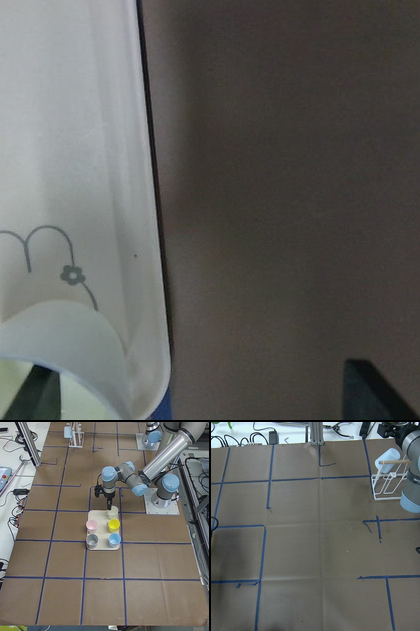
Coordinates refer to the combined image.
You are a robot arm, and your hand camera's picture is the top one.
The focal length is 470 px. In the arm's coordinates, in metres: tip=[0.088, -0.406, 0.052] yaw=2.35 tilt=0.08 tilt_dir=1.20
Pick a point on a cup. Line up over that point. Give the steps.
Cup: pixel (62, 336)
Where the gripper would land: (194, 304)
Error right in the image ~ -0.053 m
Error up in the image ~ 0.003 m
Image right, in the arm's axes = (cos(yaw), sin(yaw)) = (cos(2.35), sin(2.35)) = (-0.703, 0.711)
Image up, in the arm's axes = (-sin(yaw), cos(yaw)) = (-0.711, -0.703)
Move = error right * image right + error up * image up = -0.053 * (-0.703, 0.711) + 0.003 * (-0.711, -0.703) = (0.035, -0.040) m
New position = tip + move = (0.088, -0.406) + (0.035, -0.040) = (0.123, -0.446) m
Length of the move = sqrt(0.035**2 + (-0.040)**2) = 0.053 m
Already lined up (within 0.02 m)? 0.053 >= 0.02, so no
